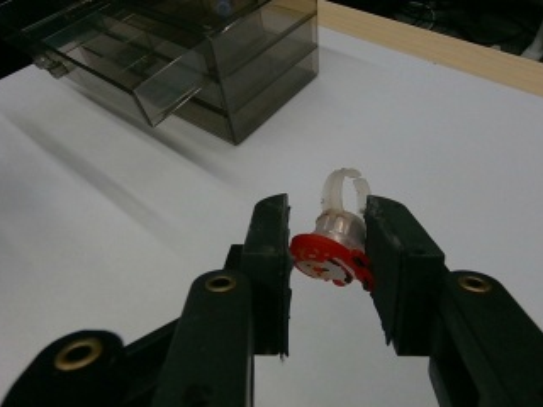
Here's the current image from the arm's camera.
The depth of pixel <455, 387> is 6.2 centimetres.
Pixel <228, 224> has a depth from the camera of 28.6 centimetres.
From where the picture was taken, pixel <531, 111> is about 32.3 centimetres away.
